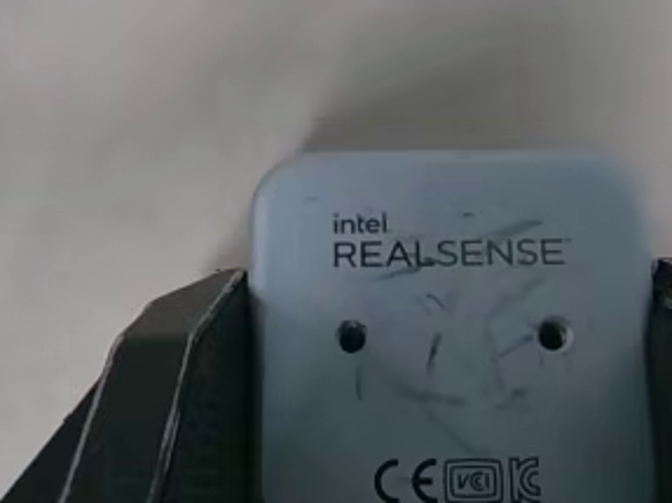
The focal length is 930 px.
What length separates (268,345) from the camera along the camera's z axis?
9.0cm

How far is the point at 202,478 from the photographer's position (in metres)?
0.072

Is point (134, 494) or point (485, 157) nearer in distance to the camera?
point (134, 494)

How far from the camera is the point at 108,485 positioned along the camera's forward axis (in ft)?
0.209

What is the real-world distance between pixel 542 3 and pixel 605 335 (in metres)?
0.060

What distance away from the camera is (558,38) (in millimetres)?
127

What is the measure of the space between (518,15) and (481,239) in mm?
52

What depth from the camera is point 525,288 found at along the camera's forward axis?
0.088m

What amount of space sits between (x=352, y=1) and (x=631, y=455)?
0.076 m

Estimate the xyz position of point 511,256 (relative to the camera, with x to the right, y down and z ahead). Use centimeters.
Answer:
(1.7, 0.0, 8.9)

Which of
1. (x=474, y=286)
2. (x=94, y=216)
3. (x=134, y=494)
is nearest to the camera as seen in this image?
(x=134, y=494)

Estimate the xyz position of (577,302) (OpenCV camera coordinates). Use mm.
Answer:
(23, 5, 88)

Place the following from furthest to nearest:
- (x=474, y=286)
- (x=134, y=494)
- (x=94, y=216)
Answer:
(x=94, y=216)
(x=474, y=286)
(x=134, y=494)

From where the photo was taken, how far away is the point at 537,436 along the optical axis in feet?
0.280

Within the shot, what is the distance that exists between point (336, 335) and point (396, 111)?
0.153 ft

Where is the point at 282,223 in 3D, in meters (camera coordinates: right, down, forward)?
(-0.005, -0.003, 0.093)

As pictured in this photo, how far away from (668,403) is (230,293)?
42 millimetres

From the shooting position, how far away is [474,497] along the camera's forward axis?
0.278 feet

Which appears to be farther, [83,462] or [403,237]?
[403,237]

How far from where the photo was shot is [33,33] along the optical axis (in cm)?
13.3

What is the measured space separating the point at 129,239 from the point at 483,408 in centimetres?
5.7

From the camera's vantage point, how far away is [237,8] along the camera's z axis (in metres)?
0.133

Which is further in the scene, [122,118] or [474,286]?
[122,118]
